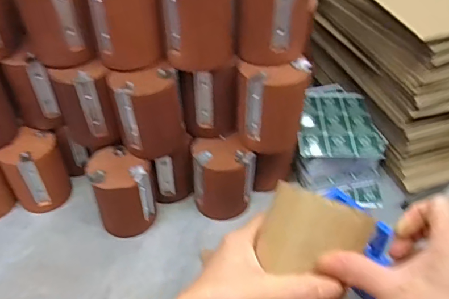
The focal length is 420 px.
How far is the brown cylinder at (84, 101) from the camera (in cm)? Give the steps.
Opposite edges: (76, 67), (94, 151)
Real span ~ 10.6 cm
Span in the image = sqrt((94 - 76)**2 + (151 - 67)**2) = 86 px
Distance = focal length * real span / span in the image = 420 * 10.6 / 86 = 51.8 cm
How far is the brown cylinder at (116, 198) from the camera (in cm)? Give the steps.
Opposite edges: (120, 148), (120, 238)
Real span ~ 11.9 cm
Span in the image = 238 - 148 = 90 px
Distance = focal length * real span / span in the image = 420 * 11.9 / 90 = 55.5 cm
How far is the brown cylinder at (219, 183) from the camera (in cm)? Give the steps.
Opposite edges: (223, 137), (223, 220)
Real span ~ 11.2 cm
Span in the image = 220 - 137 = 83 px
Distance = focal length * real span / span in the image = 420 * 11.2 / 83 = 56.7 cm
